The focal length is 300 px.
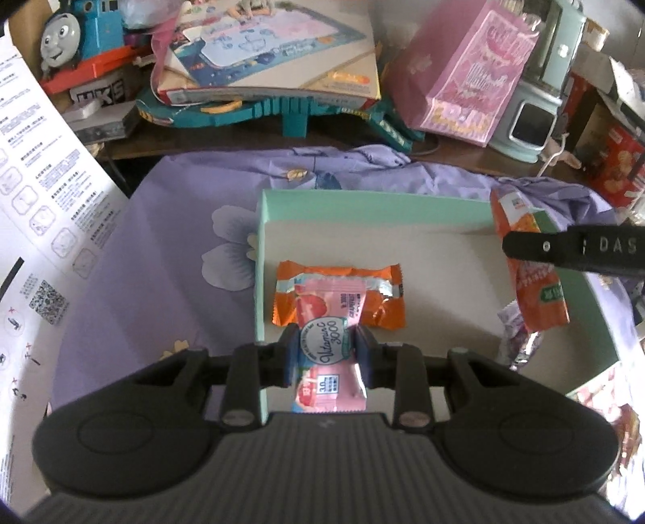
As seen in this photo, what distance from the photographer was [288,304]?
24.8 cm

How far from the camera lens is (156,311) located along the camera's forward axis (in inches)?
9.46

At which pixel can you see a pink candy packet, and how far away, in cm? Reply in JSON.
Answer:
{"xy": [327, 355], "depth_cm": 13.8}

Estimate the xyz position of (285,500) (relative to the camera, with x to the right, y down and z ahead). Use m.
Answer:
(-0.007, 0.040, 0.037)

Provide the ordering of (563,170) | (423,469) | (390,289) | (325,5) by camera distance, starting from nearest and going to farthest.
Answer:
1. (423,469)
2. (390,289)
3. (325,5)
4. (563,170)

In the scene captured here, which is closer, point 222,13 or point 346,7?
point 222,13

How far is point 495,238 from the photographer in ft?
1.18

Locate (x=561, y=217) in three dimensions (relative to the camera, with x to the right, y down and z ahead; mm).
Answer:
(443, -77, 429)

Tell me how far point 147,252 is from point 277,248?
14.3cm

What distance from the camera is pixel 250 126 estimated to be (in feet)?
1.45

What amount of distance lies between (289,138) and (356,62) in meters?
0.16

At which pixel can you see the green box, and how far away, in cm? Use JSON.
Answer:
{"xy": [363, 206], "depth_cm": 30.4}

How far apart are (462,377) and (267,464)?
58 millimetres

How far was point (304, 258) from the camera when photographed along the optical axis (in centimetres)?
29.5

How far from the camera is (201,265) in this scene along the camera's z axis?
0.919ft

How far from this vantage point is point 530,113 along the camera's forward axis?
448mm

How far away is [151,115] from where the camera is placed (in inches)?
13.51

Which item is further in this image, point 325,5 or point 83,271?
point 325,5

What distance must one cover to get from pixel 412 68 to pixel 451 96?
82mm
